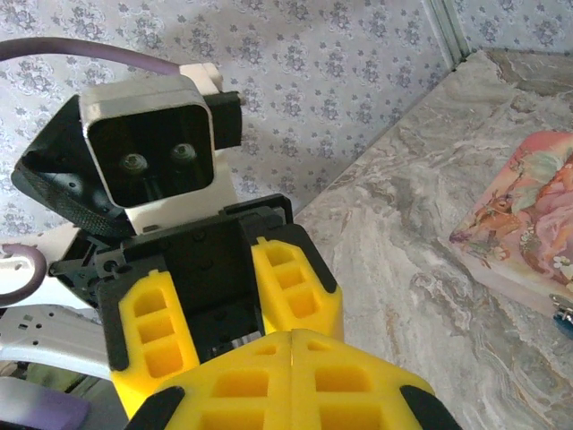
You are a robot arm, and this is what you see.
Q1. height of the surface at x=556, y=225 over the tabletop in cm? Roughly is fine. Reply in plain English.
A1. The surface at x=556, y=225 is 8 cm above the tabletop.

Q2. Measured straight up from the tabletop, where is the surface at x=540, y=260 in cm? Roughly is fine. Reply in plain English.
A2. Relative to the tabletop, the height of the surface at x=540, y=260 is 8 cm.

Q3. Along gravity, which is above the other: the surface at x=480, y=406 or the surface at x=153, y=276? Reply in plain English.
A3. Of the surface at x=480, y=406 and the surface at x=153, y=276, the surface at x=153, y=276 is higher.

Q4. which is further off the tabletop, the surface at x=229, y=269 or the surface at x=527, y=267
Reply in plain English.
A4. Of the surface at x=229, y=269 and the surface at x=527, y=267, the surface at x=229, y=269 is higher.

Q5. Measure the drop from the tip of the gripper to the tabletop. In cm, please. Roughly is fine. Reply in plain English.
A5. To bring its tips level with the tabletop, the hand must descend 36 cm.

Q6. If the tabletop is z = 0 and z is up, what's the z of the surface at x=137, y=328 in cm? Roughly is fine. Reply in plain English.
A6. Measured up from the tabletop, the surface at x=137, y=328 is at 37 cm.

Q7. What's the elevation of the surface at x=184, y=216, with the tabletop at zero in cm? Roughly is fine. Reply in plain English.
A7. Measured up from the tabletop, the surface at x=184, y=216 is at 37 cm.

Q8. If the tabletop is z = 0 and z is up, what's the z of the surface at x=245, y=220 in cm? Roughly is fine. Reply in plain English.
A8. Relative to the tabletop, the height of the surface at x=245, y=220 is 35 cm.

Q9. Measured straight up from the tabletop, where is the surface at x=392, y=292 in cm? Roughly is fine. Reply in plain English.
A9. Relative to the tabletop, the height of the surface at x=392, y=292 is 0 cm.

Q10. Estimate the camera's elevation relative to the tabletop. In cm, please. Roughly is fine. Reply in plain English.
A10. The lens's height over the tabletop is 43 cm.

